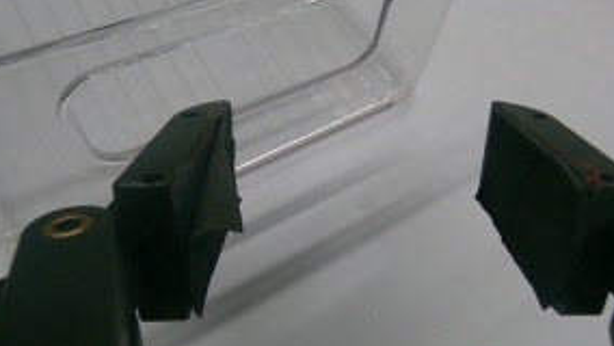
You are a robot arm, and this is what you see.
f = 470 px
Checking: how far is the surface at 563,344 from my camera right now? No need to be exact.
Estimated at 14cm.
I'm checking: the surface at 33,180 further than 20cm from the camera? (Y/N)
N
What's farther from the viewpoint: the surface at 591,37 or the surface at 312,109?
The surface at 591,37 is the more distant one.
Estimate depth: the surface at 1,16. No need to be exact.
Somewhere near 19cm.
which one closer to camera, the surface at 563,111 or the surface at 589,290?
It's the surface at 589,290.
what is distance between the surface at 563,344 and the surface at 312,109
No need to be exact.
approx 12cm
